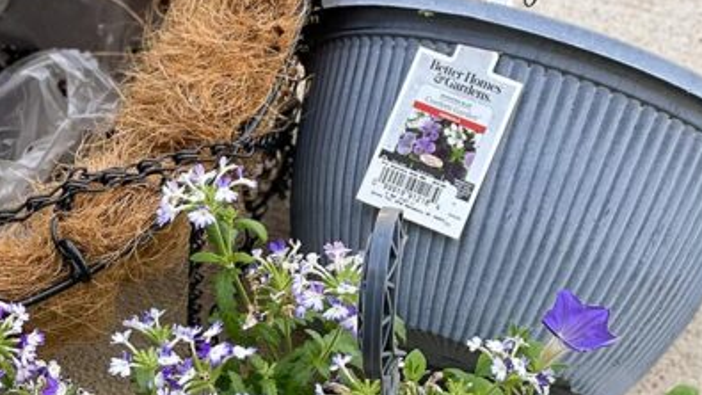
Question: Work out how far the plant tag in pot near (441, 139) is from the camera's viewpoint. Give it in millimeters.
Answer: About 1475mm.

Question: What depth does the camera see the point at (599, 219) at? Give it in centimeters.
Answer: About 146.7cm.

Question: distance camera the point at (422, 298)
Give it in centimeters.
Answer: About 149.5cm.

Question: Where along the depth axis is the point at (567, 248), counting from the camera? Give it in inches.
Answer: About 58.0in.

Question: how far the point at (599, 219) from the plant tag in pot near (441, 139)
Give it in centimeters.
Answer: About 9.5cm.

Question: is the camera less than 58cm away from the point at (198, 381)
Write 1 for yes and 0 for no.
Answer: 0

